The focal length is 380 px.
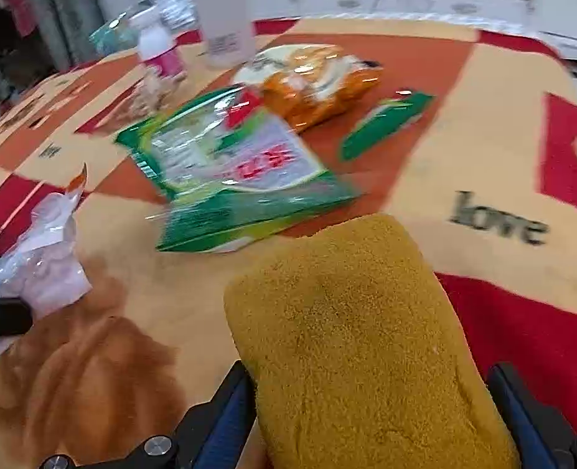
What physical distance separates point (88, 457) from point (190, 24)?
2.35 meters

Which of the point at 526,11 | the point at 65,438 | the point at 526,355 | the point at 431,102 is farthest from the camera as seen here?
the point at 526,11

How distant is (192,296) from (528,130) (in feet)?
0.84

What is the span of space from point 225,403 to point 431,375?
2.01 inches

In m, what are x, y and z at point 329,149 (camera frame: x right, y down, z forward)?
(0.027, -0.059, 0.262)

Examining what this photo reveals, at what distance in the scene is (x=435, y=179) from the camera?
21.9 cm

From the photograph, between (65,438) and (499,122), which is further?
(499,122)

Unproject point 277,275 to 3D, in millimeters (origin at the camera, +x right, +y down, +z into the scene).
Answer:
(-3, 12, 112)

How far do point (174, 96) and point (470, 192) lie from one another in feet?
1.15

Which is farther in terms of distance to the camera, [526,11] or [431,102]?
[526,11]

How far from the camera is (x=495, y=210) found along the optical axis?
0.19m

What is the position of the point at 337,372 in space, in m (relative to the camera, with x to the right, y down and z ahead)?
(0.011, 0.034, 0.089)

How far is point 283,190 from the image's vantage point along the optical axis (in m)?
0.21

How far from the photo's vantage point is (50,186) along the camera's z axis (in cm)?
36.6

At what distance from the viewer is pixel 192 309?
0.20 metres

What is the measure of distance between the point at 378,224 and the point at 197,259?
5.39 inches

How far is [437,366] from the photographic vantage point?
3.26 inches

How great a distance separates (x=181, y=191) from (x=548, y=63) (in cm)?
37.6

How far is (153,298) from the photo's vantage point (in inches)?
8.34

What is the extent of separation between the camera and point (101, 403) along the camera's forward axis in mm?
172

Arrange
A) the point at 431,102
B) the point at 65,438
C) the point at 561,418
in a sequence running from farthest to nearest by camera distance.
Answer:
1. the point at 431,102
2. the point at 65,438
3. the point at 561,418

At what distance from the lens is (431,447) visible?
0.07m
